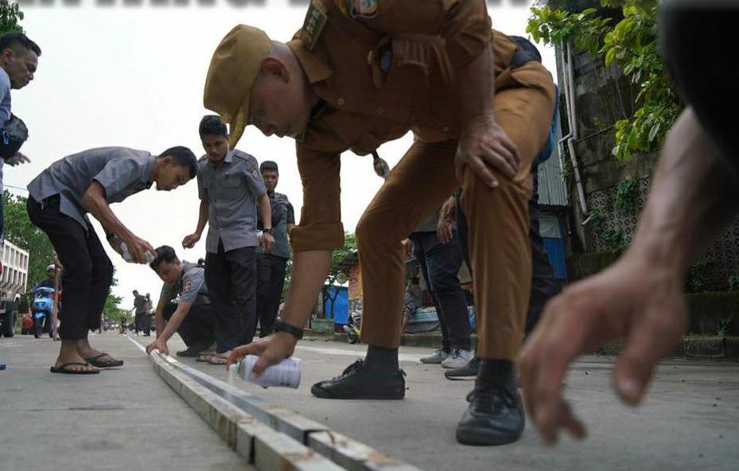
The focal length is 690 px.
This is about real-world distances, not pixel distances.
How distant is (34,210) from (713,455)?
452cm

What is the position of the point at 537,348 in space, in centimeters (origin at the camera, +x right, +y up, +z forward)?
(15, -10, 63)

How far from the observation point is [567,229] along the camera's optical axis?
1396cm

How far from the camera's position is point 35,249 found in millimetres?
62500

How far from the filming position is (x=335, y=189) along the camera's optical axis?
9.07 feet

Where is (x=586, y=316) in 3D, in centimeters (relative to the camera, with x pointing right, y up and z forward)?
(19, -7, 61)

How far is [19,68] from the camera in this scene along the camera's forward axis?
4.88 metres

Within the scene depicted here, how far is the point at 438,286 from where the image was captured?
17.0 ft

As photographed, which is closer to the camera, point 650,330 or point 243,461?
point 650,330

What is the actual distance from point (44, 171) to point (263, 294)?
2.71 metres

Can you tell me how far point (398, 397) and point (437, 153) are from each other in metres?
1.03

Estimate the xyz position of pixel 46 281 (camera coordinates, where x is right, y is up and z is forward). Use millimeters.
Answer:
(-9826, -1392, 20875)

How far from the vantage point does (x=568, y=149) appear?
43.1 feet

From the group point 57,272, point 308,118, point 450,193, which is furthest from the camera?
point 57,272

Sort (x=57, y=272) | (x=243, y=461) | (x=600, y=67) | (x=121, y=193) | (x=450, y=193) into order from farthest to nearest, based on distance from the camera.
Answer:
(x=57, y=272), (x=600, y=67), (x=121, y=193), (x=450, y=193), (x=243, y=461)

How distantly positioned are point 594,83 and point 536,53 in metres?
10.7

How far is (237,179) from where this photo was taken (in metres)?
5.75

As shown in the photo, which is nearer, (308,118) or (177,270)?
(308,118)

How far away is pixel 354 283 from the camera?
93.1 feet

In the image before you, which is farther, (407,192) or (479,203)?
(407,192)

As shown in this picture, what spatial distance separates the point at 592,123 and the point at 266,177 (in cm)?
754

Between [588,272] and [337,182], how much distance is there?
9877 millimetres

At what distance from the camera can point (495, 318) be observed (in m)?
1.96
